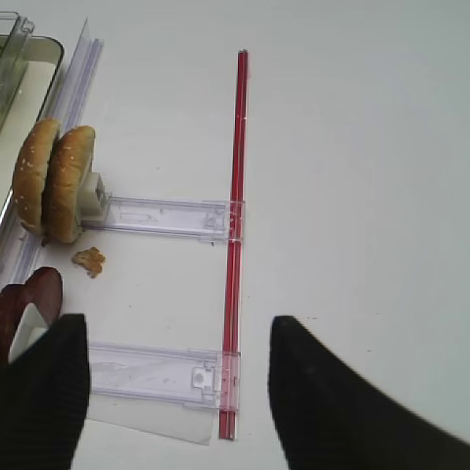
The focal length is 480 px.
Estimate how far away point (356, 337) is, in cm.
33.5
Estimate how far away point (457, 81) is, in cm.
48.5
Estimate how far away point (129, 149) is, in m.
0.438
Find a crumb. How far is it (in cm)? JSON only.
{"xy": [90, 260], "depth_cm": 36.8}
